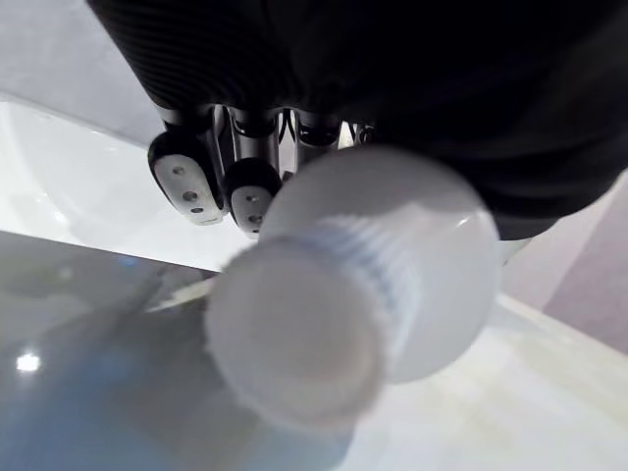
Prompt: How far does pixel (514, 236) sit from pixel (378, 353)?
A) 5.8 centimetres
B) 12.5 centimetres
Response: A

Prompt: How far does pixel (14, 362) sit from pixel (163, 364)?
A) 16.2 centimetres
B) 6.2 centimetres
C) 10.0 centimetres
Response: B

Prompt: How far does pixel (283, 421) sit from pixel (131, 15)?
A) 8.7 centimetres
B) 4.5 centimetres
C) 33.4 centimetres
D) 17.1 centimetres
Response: A

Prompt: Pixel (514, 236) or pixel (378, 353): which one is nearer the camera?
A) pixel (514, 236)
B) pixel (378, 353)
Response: B

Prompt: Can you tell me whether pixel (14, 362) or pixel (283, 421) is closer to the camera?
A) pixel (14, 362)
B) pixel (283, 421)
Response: B

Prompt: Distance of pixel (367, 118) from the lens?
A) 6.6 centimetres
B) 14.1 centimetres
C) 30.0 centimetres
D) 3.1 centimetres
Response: A

